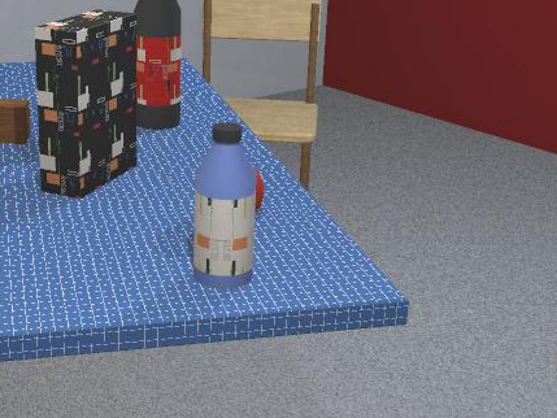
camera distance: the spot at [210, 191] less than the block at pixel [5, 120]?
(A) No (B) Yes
B

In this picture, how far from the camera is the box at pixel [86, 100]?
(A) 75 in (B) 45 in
B

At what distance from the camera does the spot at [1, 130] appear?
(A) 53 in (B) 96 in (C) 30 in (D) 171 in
A

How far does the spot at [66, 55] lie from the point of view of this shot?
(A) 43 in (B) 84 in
A

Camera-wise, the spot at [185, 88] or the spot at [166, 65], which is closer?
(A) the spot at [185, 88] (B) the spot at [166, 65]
B

